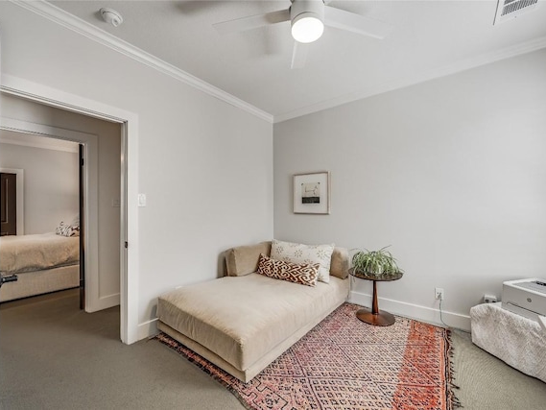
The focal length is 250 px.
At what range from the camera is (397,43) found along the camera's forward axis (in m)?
2.12

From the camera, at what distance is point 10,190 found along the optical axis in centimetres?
482

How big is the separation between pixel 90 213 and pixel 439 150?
155 inches

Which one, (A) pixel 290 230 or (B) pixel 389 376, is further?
(A) pixel 290 230

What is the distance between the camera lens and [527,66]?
6.93ft

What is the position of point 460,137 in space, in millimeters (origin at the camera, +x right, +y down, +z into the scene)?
(1816, -651, 2404)

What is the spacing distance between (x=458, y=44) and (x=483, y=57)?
36 centimetres

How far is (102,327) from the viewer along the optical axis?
101 inches

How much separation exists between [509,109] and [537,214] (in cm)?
94

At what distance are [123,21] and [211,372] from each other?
267 cm

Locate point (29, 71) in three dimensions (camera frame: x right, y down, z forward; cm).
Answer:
(-164, -90, 175)

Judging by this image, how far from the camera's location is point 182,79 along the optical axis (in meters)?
2.65

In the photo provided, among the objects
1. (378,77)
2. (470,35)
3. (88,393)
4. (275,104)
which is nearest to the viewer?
(88,393)

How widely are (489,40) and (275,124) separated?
2.51 m

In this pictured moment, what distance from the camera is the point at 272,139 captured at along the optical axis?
153 inches

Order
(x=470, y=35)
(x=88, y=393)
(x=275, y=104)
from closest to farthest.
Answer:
1. (x=88, y=393)
2. (x=470, y=35)
3. (x=275, y=104)

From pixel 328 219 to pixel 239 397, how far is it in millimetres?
2182

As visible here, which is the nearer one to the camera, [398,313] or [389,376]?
[389,376]

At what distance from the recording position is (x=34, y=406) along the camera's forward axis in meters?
1.57

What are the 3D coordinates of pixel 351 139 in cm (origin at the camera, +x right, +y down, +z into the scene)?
(97, -80, 309)

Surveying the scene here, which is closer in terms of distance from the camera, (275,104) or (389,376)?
(389,376)

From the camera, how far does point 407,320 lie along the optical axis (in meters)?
2.62

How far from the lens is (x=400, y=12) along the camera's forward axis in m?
1.79
